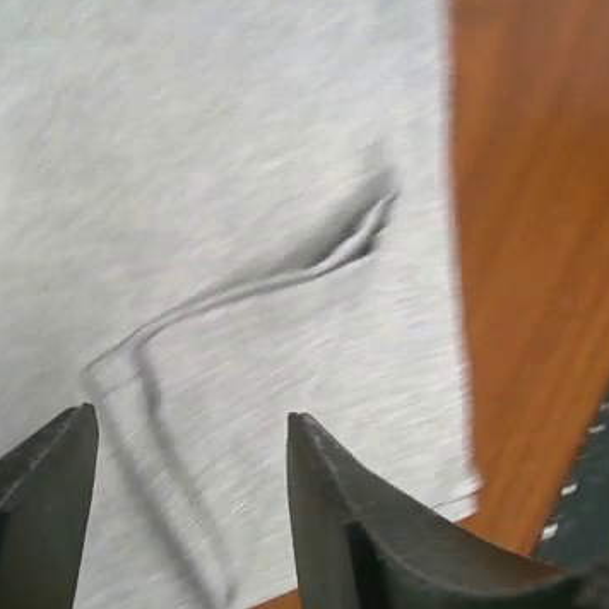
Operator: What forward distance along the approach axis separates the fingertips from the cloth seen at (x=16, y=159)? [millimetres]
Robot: 92
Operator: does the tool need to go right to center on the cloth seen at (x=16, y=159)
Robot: No
